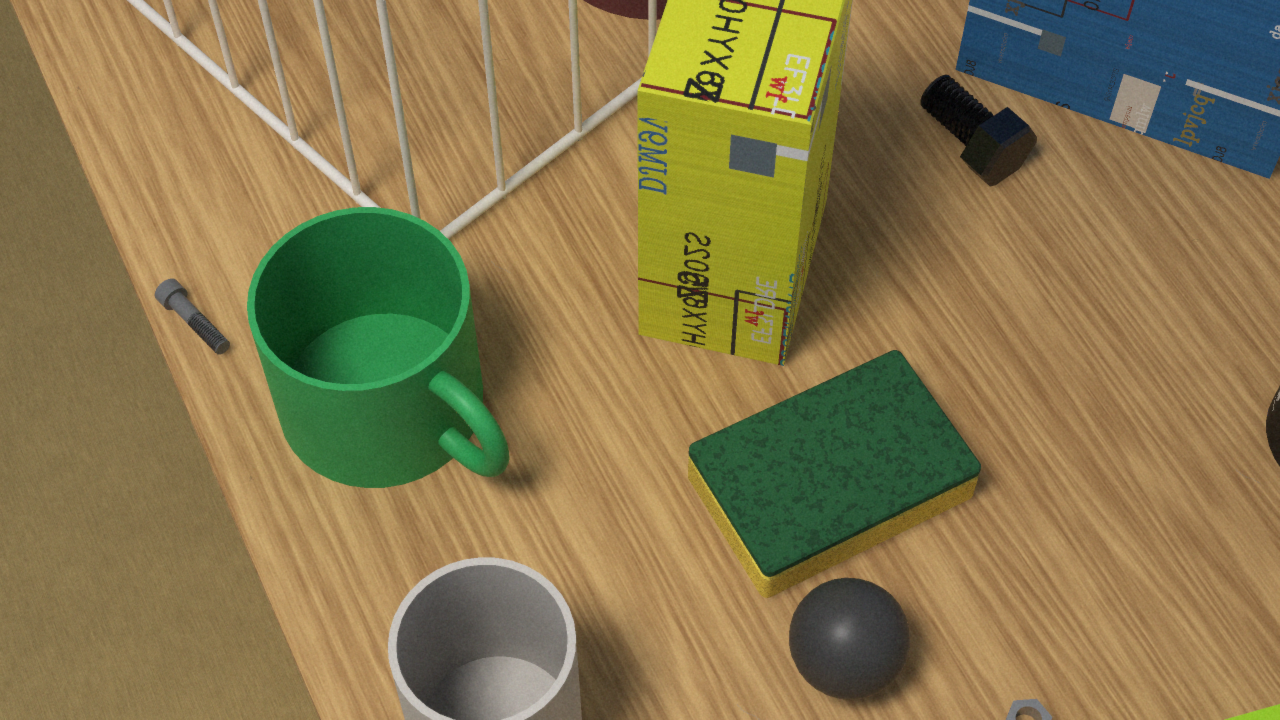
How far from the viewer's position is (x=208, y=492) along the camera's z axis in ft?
5.41

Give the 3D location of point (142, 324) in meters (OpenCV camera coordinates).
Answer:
(-0.444, -0.032, 1.740)

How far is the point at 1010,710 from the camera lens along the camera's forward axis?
760 millimetres

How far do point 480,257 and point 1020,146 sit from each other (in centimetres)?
25.2

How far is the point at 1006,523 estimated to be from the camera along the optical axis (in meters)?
0.81

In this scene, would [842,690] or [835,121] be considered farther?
[835,121]

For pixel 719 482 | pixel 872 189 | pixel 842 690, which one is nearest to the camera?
pixel 842 690

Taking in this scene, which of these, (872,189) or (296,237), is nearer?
(296,237)

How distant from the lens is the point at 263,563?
80.4 cm

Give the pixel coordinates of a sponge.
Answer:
[832, 472]

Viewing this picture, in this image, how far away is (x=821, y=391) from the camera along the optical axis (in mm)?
818

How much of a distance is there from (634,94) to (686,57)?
20.3 cm

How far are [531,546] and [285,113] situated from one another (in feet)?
0.80

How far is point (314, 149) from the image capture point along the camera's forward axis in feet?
3.02

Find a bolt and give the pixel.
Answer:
[980, 130]

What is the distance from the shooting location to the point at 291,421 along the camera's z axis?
0.80 meters

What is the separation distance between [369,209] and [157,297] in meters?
0.12

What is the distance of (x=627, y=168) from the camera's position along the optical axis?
914 millimetres

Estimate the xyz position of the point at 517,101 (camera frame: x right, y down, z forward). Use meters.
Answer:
(-0.059, -0.124, 0.936)
